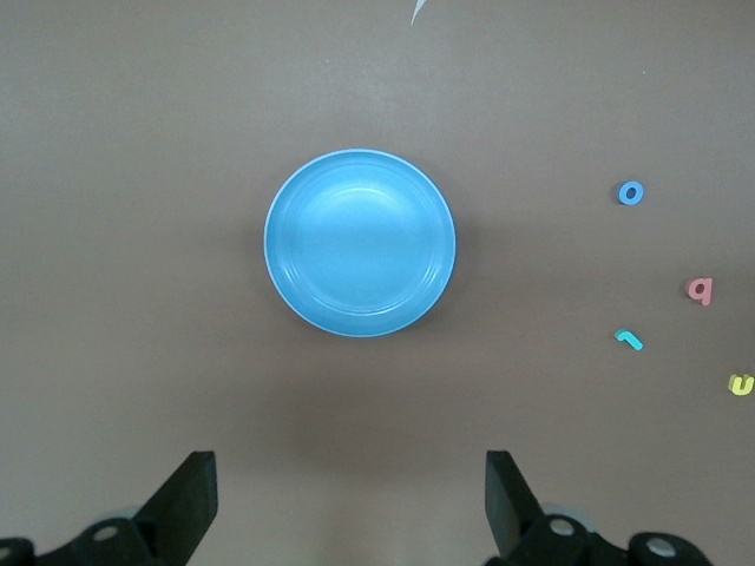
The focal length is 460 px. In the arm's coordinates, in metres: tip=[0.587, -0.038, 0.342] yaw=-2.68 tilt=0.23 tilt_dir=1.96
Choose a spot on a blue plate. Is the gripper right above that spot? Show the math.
Blue plate: pixel (360, 238)
Spot straight below the gripper: (375, 245)
Offset right in the image ≈ -0.016 m
Offset up in the image ≈ 0.008 m
Image right, in the arm's axes = (cos(yaw), sin(yaw)) = (cos(-2.68), sin(-2.68)) = (-0.895, -0.445)
Image up, in the arm's axes = (-sin(yaw), cos(yaw)) = (0.445, -0.895)
Move = offset right · image right + offset up · image up = -0.016 · (-0.895, -0.445) + 0.008 · (0.445, -0.895) = (0.018, 0.000) m
Target = tip + move = (0.587, -0.038) + (0.018, 0.000) = (0.605, -0.038) m
Distance to move = √(0.018² + 0.000²) = 0.018 m
Lined up (within 0.02 m)? 0.018 < 0.02, so yes
